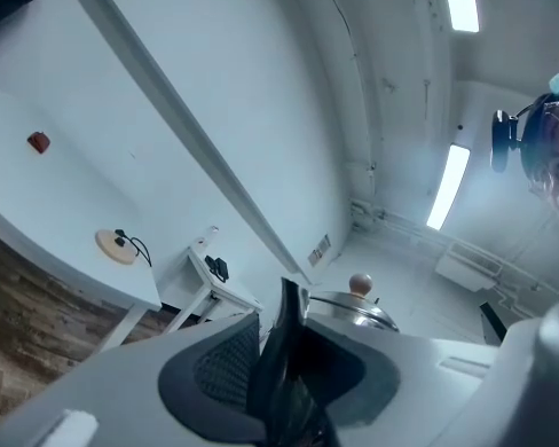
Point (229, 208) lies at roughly 168 cm from the camera.
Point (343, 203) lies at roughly 291 cm from the camera.
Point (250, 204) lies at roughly 181 cm from the camera.
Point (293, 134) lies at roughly 170 cm from the camera.
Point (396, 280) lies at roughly 272 cm from the camera.
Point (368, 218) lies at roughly 310 cm from the camera.
